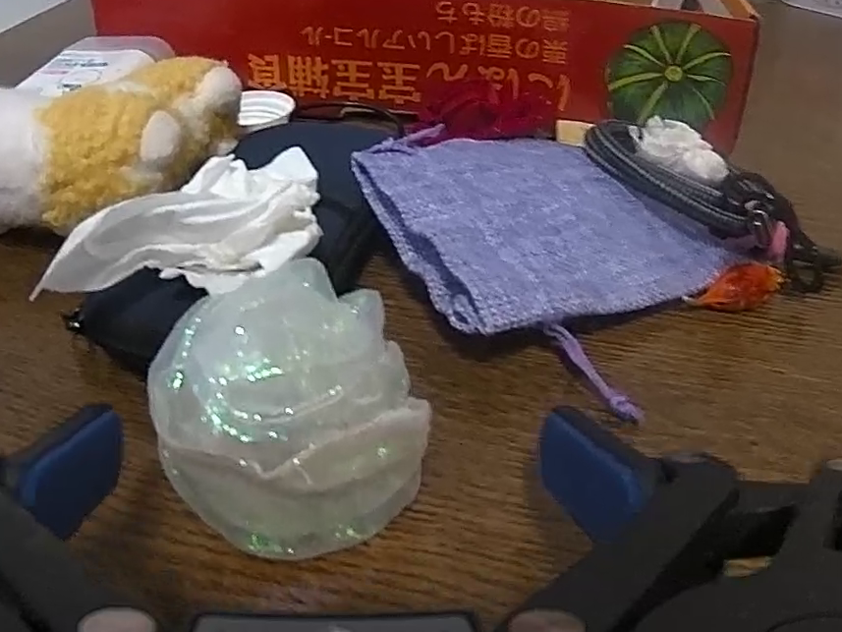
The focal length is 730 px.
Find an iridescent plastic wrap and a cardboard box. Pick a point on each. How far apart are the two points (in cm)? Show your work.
Iridescent plastic wrap: pixel (287, 416), depth ~ 13.7 cm
Cardboard box: pixel (631, 26), depth ~ 29.8 cm
Difference across the image ~ 19.1 cm
Depth difference = 29.8 - 13.7 = 16.1 cm
Straight-line distance = sqrt(difference across the image**2 + depth difference**2) = sqrt(19.1**2 + 16.1**2) = 25.0 cm
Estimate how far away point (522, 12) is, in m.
0.309
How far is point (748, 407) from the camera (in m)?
0.194
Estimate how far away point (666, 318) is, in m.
0.230
